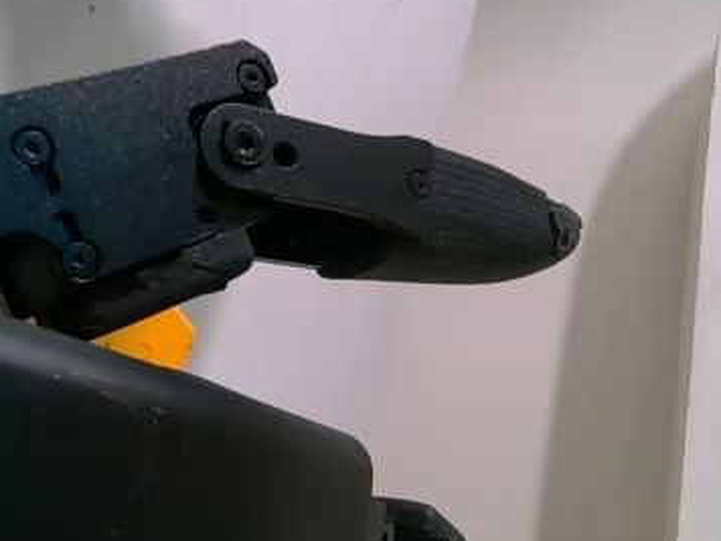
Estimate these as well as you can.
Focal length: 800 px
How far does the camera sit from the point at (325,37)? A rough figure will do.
around 462 mm

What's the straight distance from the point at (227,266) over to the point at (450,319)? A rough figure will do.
around 583 mm

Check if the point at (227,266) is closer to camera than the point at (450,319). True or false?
true

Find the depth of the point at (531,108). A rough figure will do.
around 735 mm

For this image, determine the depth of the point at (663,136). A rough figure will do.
around 690 mm

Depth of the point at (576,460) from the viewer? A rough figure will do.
around 596 mm

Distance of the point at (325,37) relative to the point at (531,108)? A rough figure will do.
around 326 mm

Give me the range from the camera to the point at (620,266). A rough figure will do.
around 650 mm

